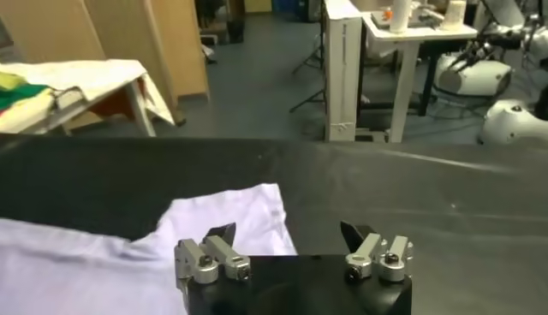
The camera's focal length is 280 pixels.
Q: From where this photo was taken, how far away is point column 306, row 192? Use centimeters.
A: It's about 39.8 centimeters away.
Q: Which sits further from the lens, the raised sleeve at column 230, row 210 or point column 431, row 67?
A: Point column 431, row 67 sits farther back.
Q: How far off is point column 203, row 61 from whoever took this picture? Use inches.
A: 98.0 inches, roughly.
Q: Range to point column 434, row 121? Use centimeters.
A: 206.6 centimeters from the camera.
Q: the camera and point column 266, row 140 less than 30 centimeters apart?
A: no
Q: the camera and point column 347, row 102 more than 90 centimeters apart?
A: yes
